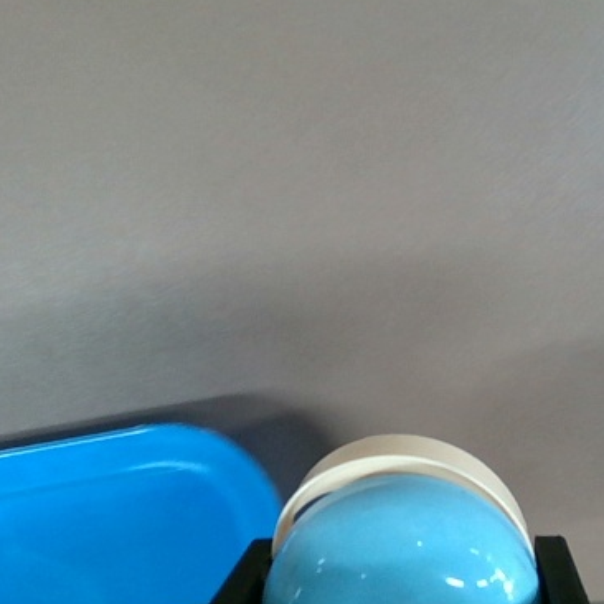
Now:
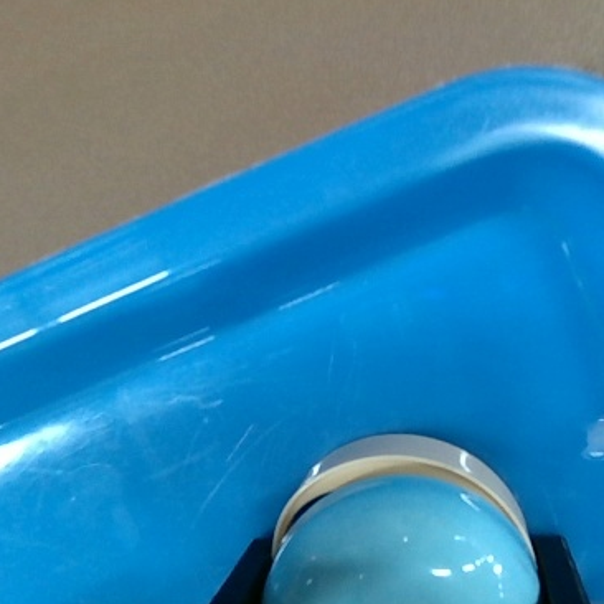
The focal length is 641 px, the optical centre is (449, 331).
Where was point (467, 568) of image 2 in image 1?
moved
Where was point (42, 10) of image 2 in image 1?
out of view
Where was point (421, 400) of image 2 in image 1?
[131, 556]
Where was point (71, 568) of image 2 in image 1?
out of view
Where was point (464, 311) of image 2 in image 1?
[163, 512]
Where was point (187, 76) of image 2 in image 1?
[17, 339]
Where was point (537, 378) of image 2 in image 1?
[200, 559]
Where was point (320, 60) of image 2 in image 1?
[101, 347]
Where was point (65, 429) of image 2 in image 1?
out of view
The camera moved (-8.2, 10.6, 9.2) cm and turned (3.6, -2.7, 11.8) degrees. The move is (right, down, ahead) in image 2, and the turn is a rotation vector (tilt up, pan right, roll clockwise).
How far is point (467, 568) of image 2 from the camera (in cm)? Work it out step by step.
Same point in image 1: it moved, so can't triangulate
Depth by eye ~ 11.5 cm
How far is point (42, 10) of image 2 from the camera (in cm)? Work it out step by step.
Same point in image 1: out of view, so can't triangulate
Depth by eye ~ 14.3 cm
